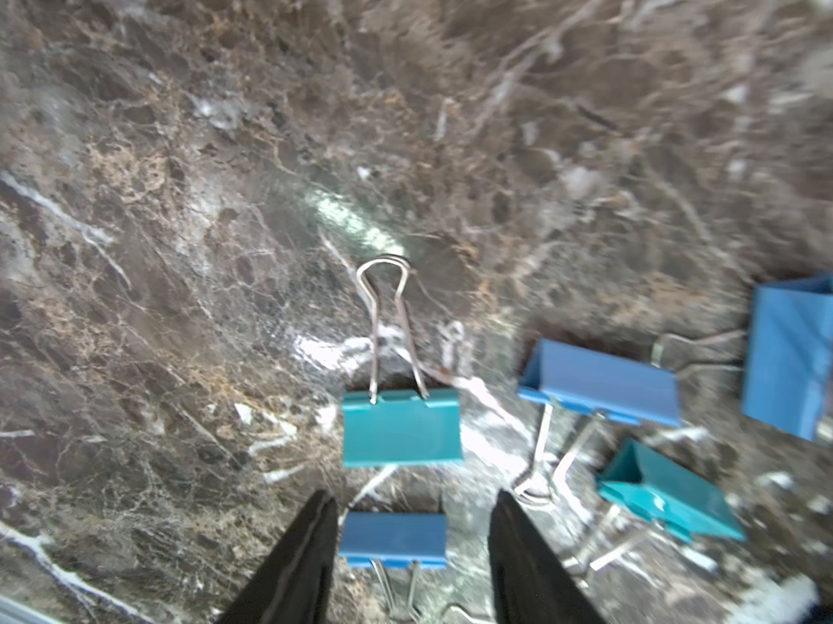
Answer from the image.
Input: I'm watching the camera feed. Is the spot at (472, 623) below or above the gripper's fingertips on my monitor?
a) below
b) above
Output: a
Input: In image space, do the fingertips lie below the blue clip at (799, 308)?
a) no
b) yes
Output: b
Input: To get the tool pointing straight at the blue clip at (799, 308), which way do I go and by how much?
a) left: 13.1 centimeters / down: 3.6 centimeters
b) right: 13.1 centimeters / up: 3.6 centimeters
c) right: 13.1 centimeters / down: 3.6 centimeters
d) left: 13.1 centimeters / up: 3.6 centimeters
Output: b
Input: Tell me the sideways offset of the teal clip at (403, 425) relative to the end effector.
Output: Left: 0.3 centimeters.
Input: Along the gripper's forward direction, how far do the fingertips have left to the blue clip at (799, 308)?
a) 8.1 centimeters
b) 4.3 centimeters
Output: b
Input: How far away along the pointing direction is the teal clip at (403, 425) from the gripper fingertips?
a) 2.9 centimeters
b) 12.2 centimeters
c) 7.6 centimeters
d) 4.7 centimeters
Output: d
